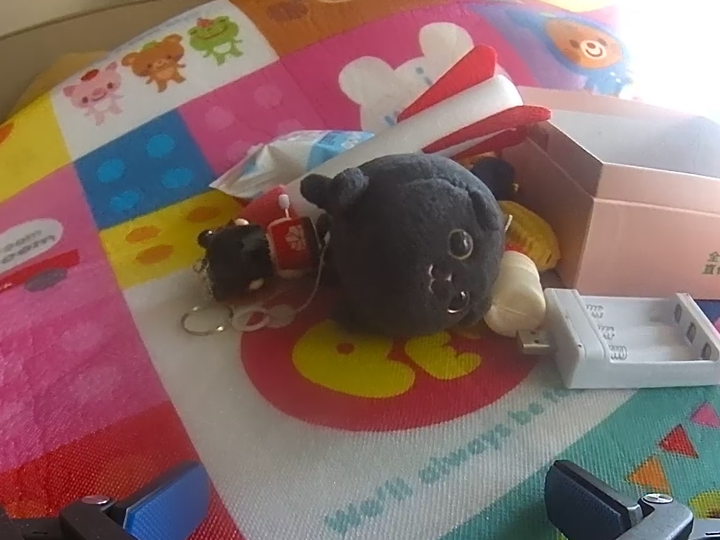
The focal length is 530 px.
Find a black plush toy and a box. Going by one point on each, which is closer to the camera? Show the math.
Black plush toy: pixel (415, 226), depth ≈ 17.1 cm
Box: pixel (655, 201), depth ≈ 20.5 cm
Compare the depths: 17.1 < 20.5
Closer: black plush toy
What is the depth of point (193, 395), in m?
0.18
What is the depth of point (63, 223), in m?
0.32
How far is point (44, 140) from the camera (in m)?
0.35
